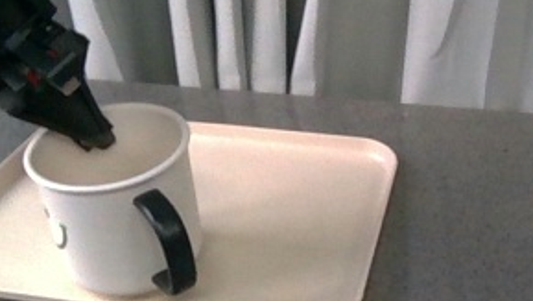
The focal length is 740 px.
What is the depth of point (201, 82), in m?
0.718
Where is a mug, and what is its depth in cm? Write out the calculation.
Pixel: (120, 204)
Edge pixels: (46, 211), (195, 193)
Size in pixels = √((195 − 46)² + (211 − 193)²) = 150 px
Actual size ≈ 8.4 cm
Depth = focal length × actual size / size in pixels = 740 × 8.4 / 150 = 41.4 cm
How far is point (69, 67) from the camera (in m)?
0.389
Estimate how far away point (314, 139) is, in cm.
61.4
